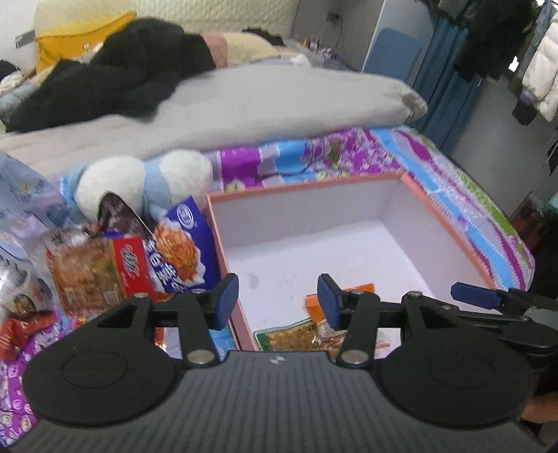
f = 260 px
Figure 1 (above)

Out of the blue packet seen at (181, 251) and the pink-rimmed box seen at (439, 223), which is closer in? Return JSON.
{"answer": "blue packet"}
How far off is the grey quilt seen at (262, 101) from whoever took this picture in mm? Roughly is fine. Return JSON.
{"answer_mm": 612}
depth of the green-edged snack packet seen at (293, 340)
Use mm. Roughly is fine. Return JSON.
{"answer_mm": 303}
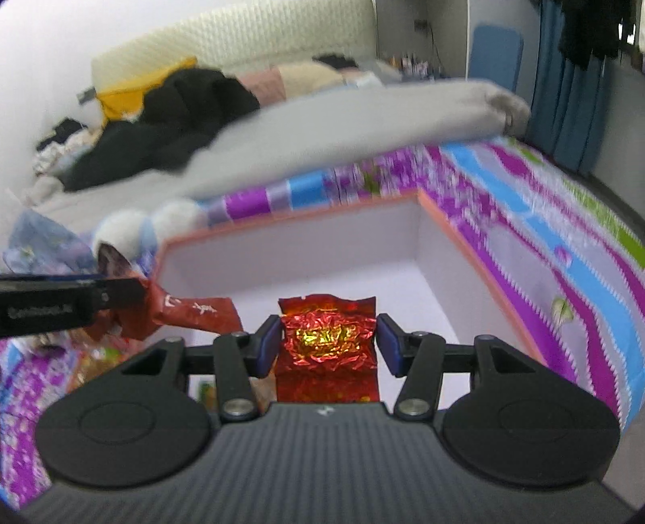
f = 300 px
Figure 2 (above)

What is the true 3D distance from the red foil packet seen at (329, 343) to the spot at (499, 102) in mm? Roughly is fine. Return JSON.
{"answer_mm": 926}
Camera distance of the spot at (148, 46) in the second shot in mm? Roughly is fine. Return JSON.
{"answer_mm": 1198}
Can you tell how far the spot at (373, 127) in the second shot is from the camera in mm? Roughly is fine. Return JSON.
{"answer_mm": 637}
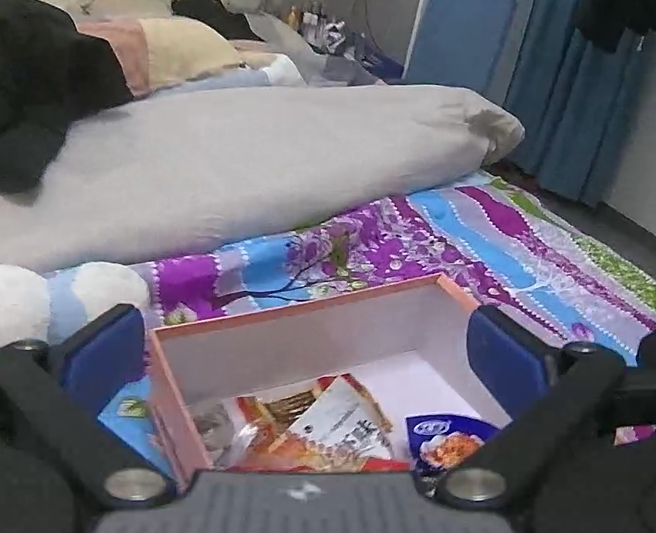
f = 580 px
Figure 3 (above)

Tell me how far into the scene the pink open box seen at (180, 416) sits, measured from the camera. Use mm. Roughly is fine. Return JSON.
{"answer_mm": 434}
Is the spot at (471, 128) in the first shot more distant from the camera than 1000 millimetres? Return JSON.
{"answer": true}
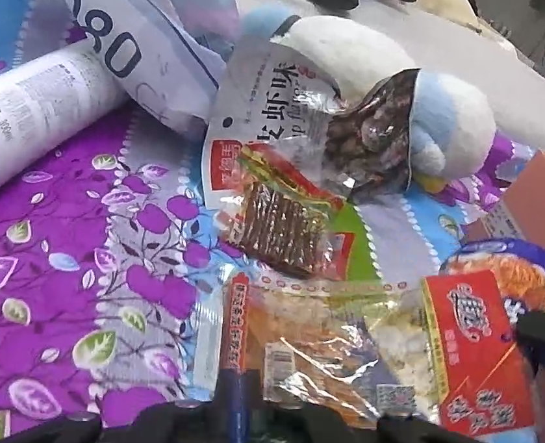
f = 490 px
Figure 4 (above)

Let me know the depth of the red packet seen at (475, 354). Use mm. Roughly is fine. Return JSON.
{"answer_mm": 219}
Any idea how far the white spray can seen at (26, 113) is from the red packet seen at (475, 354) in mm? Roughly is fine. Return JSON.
{"answer_mm": 263}
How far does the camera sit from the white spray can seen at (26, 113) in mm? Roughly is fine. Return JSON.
{"answer_mm": 233}
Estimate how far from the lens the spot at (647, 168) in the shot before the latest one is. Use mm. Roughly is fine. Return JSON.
{"answer_mm": 2229}
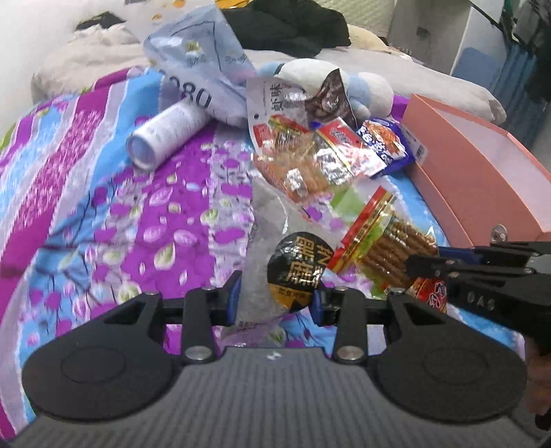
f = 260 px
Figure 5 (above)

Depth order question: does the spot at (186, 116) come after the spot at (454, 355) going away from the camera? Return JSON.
{"answer": true}
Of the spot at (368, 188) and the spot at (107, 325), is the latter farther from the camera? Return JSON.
{"answer": false}
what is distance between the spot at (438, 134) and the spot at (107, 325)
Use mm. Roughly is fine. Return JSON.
{"answer_mm": 392}
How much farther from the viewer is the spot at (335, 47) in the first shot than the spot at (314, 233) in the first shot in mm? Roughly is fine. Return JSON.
{"answer_mm": 1284}
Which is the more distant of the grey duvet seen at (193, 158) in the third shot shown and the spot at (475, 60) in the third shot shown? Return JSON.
{"answer": "spot at (475, 60) in the third shot shown"}
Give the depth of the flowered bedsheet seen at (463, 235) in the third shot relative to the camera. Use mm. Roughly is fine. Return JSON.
{"answer_mm": 965}
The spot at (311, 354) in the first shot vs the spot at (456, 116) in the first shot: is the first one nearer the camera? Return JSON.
{"answer": true}
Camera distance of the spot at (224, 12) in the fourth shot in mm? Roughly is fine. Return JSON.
{"answer_mm": 373}
